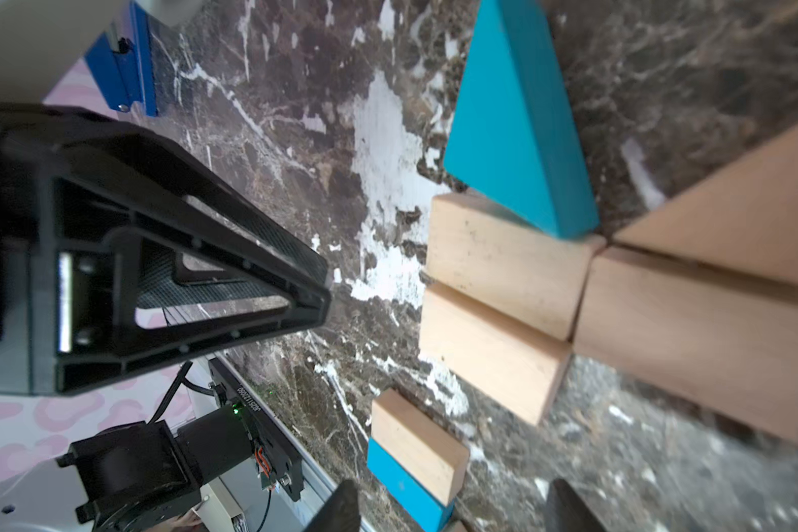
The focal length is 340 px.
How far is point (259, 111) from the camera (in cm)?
20.7
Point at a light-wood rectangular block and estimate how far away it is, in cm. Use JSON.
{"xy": [502, 356], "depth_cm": 12.3}
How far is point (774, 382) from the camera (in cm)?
8.0
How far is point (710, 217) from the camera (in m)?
0.066
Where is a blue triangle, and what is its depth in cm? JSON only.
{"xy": [512, 153], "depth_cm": 8.5}
